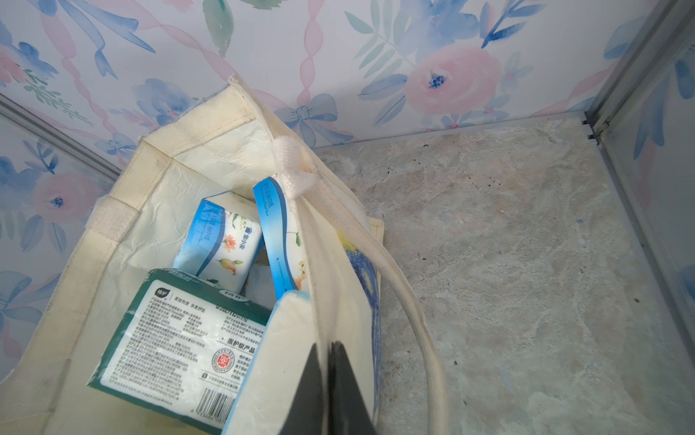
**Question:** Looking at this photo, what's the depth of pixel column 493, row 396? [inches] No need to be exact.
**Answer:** Looks like 11 inches.

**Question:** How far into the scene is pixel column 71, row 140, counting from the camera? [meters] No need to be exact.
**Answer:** It's about 0.67 meters away.

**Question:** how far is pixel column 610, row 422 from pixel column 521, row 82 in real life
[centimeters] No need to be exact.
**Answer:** roughly 43 centimeters

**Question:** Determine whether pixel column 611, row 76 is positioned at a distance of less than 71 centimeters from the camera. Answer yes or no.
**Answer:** Yes

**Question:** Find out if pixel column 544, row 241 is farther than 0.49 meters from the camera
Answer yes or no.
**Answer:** No

